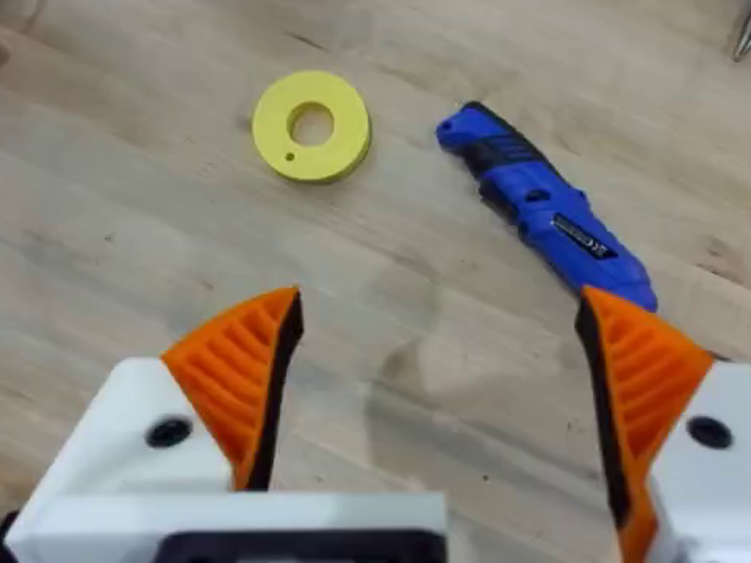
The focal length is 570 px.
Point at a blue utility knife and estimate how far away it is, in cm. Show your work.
Location: (545, 211)
Endpoints: (522, 241), (578, 188)
Apparent span = √((578 - 522)² + (241 - 188)²) = 77 px
Actual span ≈ 5.5 cm
Depth = focal length · actual span / apparent span = 570 · 5.5 / 77 = 40.7 cm
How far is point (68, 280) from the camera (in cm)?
43.4
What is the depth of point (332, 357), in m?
0.427
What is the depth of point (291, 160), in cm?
44.0
